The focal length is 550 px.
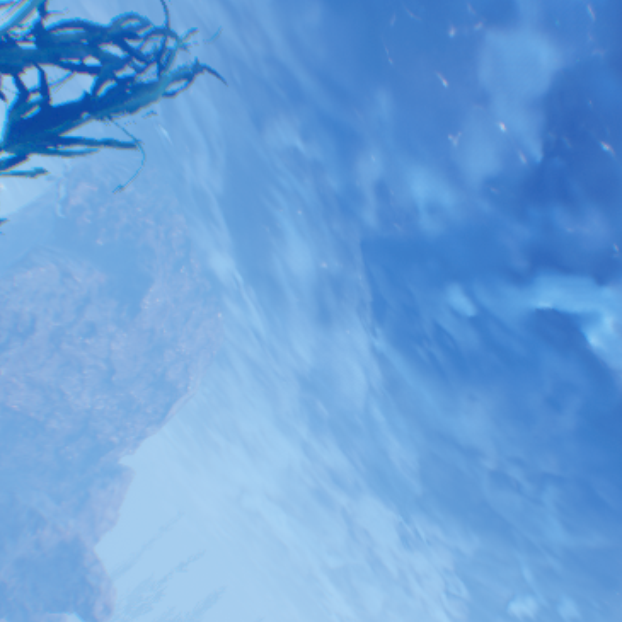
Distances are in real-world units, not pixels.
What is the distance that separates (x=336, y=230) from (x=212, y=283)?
1058 centimetres

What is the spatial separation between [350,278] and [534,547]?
996 centimetres

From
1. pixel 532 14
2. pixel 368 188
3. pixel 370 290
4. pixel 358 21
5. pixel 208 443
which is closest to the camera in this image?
pixel 532 14

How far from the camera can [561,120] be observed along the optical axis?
924cm

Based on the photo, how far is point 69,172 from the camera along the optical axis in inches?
864

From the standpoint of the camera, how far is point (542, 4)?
8.79 m

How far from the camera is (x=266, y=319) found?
2246cm

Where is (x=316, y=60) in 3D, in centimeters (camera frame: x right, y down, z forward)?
(24, -553, 1346)

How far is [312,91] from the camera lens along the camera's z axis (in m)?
14.0

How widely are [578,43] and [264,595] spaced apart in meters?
65.3

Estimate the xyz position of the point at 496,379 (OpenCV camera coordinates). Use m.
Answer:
(4.74, 1.75, 13.23)

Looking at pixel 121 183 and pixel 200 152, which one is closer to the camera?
pixel 200 152

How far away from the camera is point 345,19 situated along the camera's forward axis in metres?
12.2

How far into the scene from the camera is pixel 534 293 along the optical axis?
11.2 meters

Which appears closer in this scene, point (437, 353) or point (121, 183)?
point (437, 353)

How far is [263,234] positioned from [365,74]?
308 inches

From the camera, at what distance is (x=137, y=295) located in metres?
22.2

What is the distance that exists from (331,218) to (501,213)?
5779 mm

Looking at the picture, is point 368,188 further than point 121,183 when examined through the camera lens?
No

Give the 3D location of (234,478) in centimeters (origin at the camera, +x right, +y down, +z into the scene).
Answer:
(-572, 1296, 4140)

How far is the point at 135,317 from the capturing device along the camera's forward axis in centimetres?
2225

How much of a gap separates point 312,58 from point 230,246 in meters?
9.39

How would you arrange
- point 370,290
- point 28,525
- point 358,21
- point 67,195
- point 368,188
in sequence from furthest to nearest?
point 67,195 > point 28,525 > point 370,290 > point 368,188 > point 358,21
